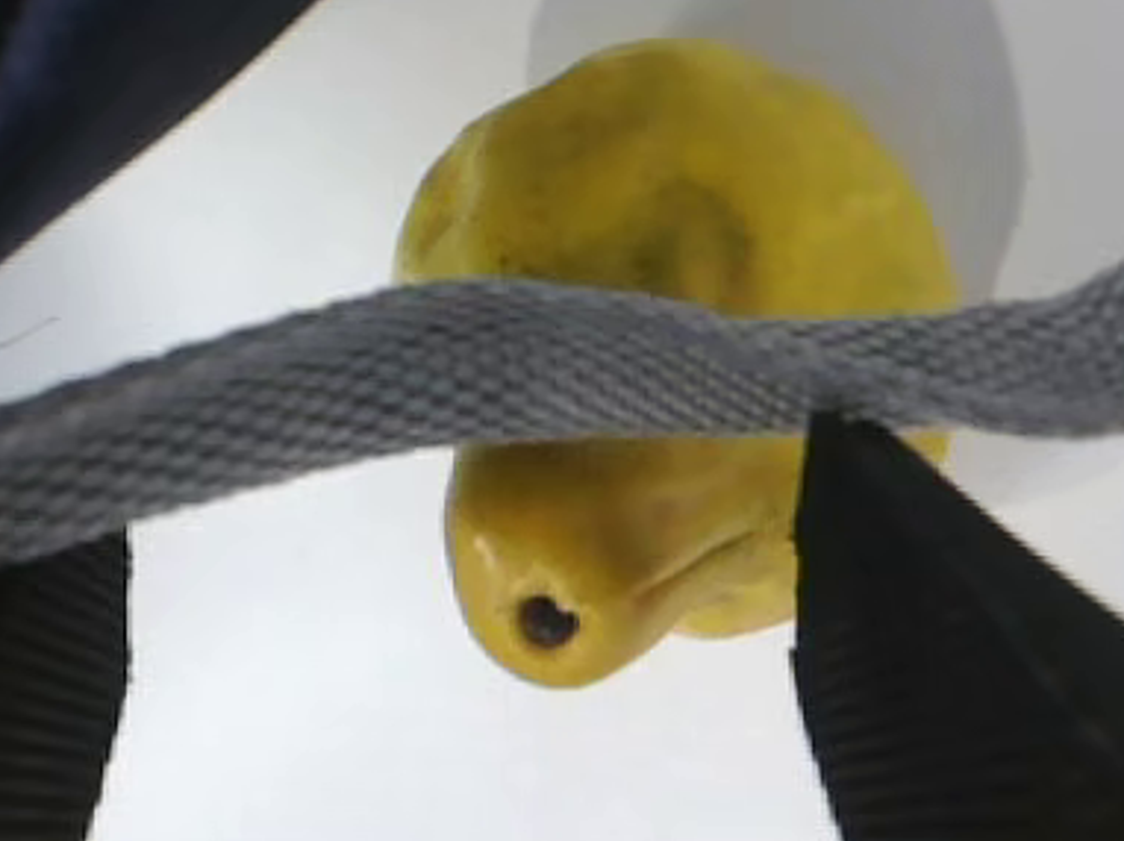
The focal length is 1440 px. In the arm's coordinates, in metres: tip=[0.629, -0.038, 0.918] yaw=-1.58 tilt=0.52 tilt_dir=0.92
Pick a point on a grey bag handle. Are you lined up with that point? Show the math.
Grey bag handle: at (492, 377)
Spot straight below the gripper: (522, 470)
Gap right in the picture ≈ 0.008 m (measured in the arm's xy plane; from this camera angle, the point appears left of the landing spot)
Gap up in the picture ≈ 0.015 m
Picture right, in the arm's axes = (cos(yaw), sin(yaw)) = (cos(-1.58), sin(-1.58)) = (-0.009, -1.000)
Picture up, in the arm's axes = (-sin(yaw), cos(yaw)) = (1.000, -0.009)
Move = gap right * picture right + gap up * picture up = 0.008 * (-0.009, -1.000) + 0.015 * (1.000, -0.009) = (0.015, -0.008) m
New position = tip + move = (0.629, -0.038) + (0.015, -0.008) = (0.644, -0.046) m
Length of the move = sqrt(0.015^2 + (-0.008)^2) = 0.017 m
Lined up (within 0.02 m)? 0.017 < 0.02, so yes
